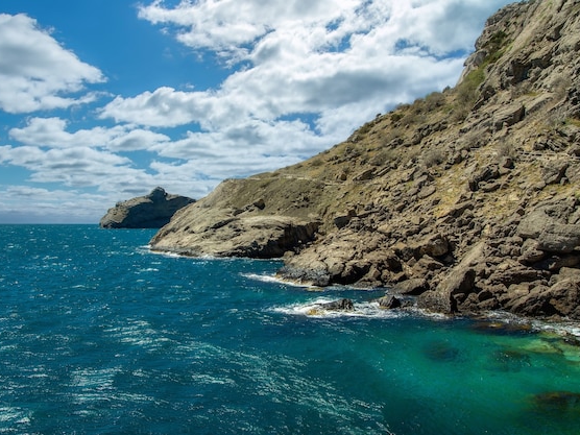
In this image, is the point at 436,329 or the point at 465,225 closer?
the point at 436,329

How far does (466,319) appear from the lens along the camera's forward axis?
31.1 m

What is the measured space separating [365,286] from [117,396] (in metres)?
30.3

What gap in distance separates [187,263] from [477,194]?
145 feet

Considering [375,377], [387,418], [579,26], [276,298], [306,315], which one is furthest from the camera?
[579,26]

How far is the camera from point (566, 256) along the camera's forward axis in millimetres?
31861

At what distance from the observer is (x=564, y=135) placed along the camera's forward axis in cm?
4296

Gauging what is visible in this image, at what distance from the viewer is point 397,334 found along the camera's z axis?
28834 mm

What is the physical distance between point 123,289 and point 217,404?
32.6 m

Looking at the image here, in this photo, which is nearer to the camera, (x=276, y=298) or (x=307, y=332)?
(x=307, y=332)

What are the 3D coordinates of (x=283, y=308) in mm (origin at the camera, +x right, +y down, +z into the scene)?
(-584, 7694, 37121)

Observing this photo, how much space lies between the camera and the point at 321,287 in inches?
1818

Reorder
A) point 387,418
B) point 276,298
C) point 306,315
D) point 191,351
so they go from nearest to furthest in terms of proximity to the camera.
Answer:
point 387,418
point 191,351
point 306,315
point 276,298

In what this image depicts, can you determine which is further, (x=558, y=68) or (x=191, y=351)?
(x=558, y=68)

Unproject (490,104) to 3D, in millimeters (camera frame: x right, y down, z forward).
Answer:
(27656, -15526, 61059)

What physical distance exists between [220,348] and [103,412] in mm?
9303

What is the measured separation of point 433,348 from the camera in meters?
25.7

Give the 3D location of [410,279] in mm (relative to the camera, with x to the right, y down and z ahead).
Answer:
(11771, 6022, 43139)

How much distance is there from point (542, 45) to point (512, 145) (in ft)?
64.0

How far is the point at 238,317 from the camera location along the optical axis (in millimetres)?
34630

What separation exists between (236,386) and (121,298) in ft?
85.2

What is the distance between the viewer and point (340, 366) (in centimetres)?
2367

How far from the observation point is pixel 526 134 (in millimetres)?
47687
